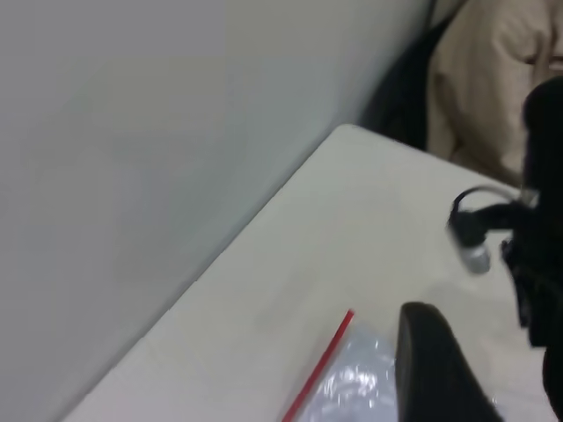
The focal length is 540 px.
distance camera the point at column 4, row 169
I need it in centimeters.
40.8 cm
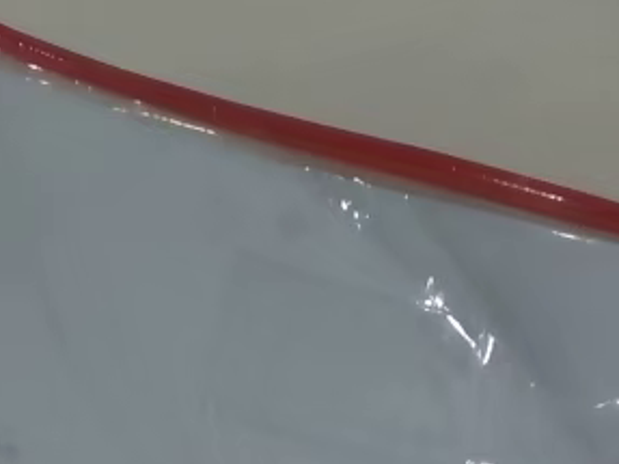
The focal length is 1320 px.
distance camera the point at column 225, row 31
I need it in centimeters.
50.0 cm
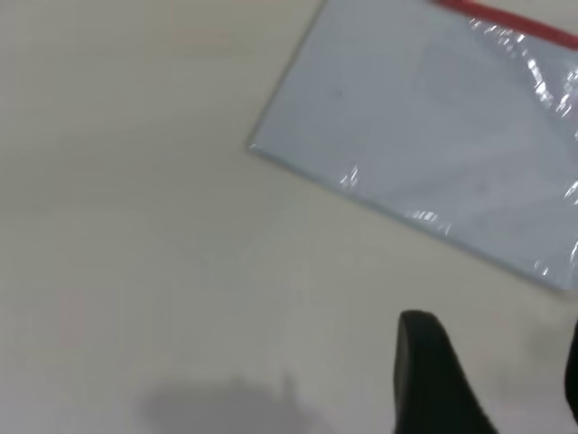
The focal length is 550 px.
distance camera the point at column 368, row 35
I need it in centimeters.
53.5 cm
